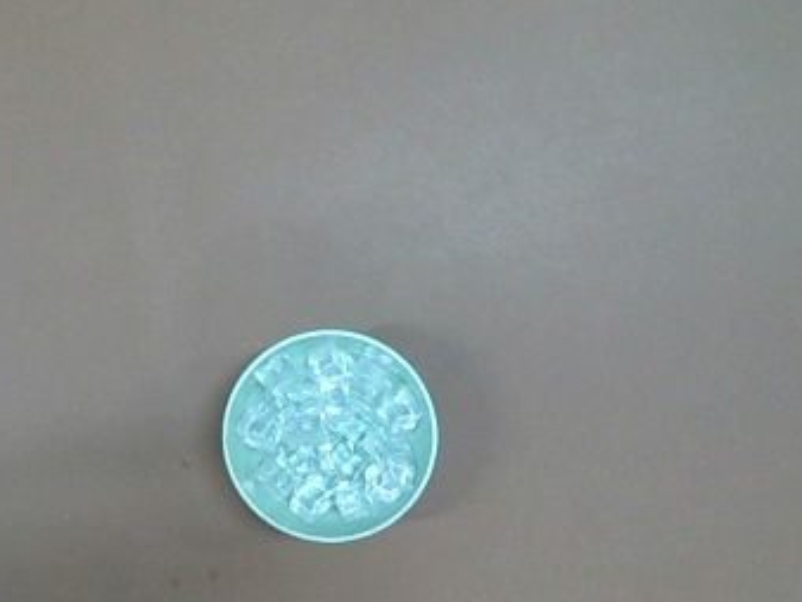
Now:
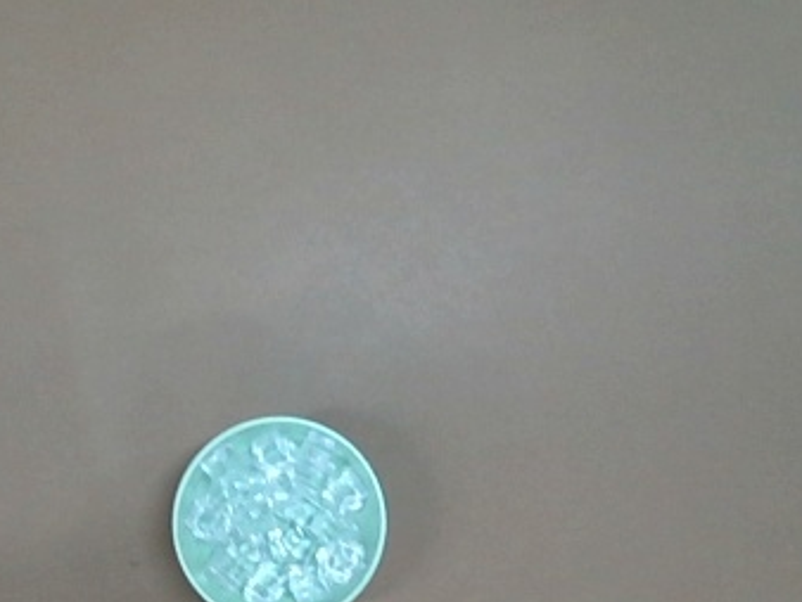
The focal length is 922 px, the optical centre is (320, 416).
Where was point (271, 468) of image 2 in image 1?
[326, 381]
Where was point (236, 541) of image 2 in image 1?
[285, 451]
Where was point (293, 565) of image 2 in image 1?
[341, 480]
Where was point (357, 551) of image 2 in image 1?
[406, 471]
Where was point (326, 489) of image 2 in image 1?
[380, 406]
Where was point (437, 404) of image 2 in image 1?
[503, 327]
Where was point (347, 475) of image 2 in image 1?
[403, 394]
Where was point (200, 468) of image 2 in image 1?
[254, 376]
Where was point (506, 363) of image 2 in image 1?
[580, 290]
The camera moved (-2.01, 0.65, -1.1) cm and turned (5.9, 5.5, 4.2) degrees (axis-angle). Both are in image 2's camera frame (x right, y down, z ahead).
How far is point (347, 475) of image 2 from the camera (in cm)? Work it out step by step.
Same point in image 1: (403, 394)
Lens distortion: small
Corrected for the turn = (403, 394) rotated by (-5.9, -5.5, -4.2) degrees = (316, 486)
Disparity in x = 316 - 347 = -31 px
Pixels from centre = 316 - 320 = -4 px
Depth = (focal length * move right - pixels from centre * move ahead) / disparity = (922 * (-2.01) - (-4) * (-1.1)) / (-31) = (-1853.22 - 4.4) / (-31) = -1857.62 / (-31) = 59.9 cm
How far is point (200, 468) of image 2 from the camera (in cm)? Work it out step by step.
Same point in image 1: (254, 376)
Lens distortion: small
Corrected for the turn = (254, 376) rotated by (-5.9, -5.5, -4.2) degrees = (165, 479)
Disparity in x = 165 - 200 = -35 px
Pixels from centre = 165 - 320 = -155 px
Depth = (focal length * move right - pixels from centre * move ahead) / disparity = (922 * (-2.01) - (-155) * (-1.1)) / (-35) = (-1853.22 - 170.5) / (-35) = -2023.72 / (-35) = 57.8 cm
